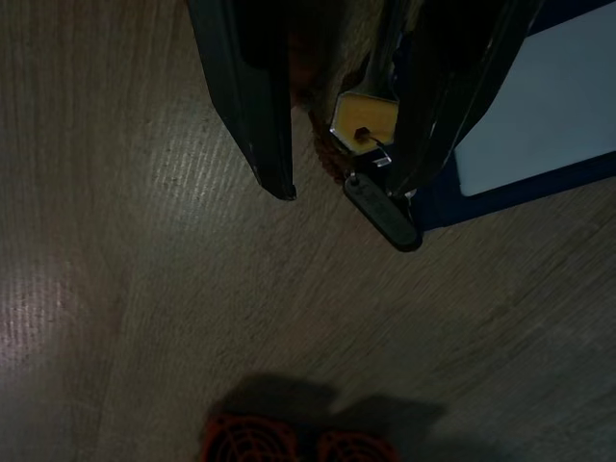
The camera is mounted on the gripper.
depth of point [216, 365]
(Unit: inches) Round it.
8 inches

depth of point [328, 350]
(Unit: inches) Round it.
8 inches

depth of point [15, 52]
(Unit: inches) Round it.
5 inches

